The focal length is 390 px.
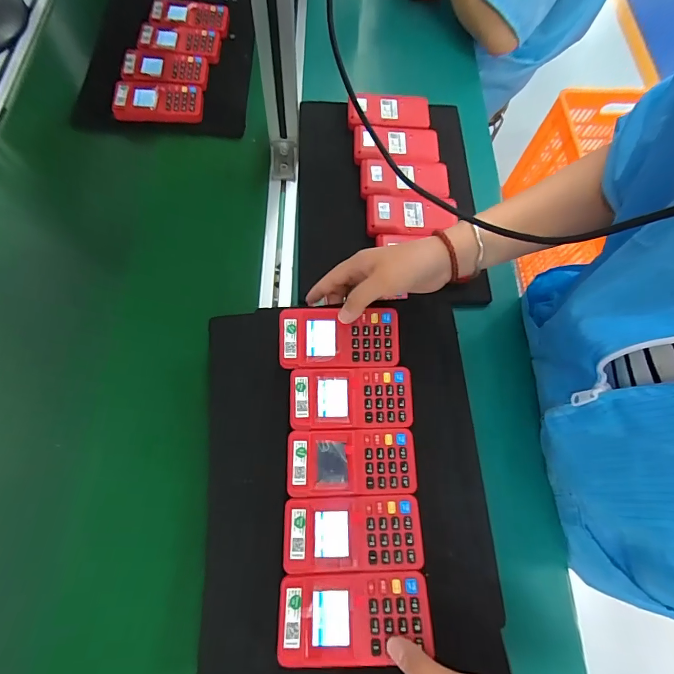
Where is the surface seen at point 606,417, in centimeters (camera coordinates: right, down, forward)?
(19.7, 5.9, 28.2)

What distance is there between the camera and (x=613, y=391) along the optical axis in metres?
0.269

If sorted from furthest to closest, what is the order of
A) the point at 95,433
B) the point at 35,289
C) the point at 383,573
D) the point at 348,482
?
the point at 35,289 → the point at 95,433 → the point at 348,482 → the point at 383,573

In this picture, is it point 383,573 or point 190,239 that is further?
point 190,239

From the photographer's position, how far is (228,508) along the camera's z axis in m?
0.361

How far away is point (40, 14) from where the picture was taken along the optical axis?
0.671 m

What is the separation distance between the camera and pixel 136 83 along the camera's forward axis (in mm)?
576

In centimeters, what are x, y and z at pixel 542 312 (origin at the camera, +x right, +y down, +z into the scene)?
(23.2, -2.8, 43.5)

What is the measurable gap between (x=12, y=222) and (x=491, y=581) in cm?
84.3

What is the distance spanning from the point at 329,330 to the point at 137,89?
493 millimetres

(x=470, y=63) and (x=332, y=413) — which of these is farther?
(x=470, y=63)

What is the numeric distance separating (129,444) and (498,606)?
0.503 metres

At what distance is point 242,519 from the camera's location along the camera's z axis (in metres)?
0.360

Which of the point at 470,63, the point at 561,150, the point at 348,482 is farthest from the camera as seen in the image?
the point at 561,150

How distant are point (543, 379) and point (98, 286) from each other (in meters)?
0.739

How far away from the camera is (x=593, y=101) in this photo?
1.087 m

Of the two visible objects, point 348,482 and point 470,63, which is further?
point 470,63

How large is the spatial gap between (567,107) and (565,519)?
46.18 inches

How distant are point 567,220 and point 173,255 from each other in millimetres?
642

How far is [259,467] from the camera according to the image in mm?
385

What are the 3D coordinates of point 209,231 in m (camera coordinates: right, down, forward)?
(-0.236, -0.195, 0.712)

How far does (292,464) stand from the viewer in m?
0.367

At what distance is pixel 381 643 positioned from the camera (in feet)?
0.990
